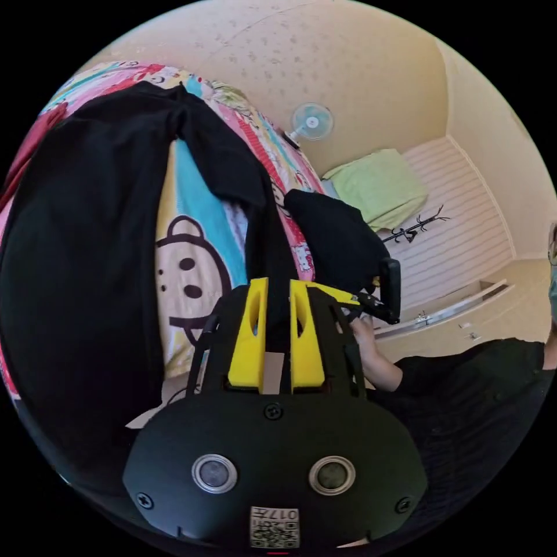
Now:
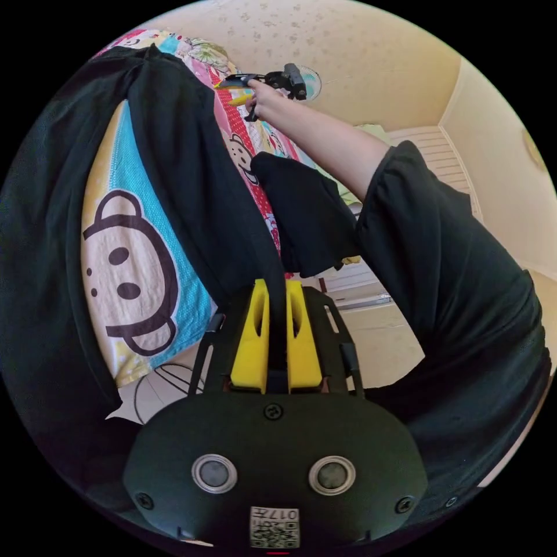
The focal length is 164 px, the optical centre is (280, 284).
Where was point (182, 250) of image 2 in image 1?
[235, 267]
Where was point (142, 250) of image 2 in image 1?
[205, 263]
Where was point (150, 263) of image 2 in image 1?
[211, 273]
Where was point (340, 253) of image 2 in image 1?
[370, 275]
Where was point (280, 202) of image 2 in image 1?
[312, 231]
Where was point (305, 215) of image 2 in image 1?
[335, 241]
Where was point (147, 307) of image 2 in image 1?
[206, 306]
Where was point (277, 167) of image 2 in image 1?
[306, 201]
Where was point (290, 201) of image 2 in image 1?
[320, 230]
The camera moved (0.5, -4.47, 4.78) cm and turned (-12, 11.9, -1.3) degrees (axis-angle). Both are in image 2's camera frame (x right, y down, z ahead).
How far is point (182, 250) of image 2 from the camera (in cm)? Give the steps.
Match in image 1: (235, 267)
Lens distortion: too large to triangulate
Depth by eye ≈ 22.1 cm
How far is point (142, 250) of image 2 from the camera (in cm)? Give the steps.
Match in image 1: (205, 263)
Lens distortion: too large to triangulate
Depth by eye ≈ 16.3 cm
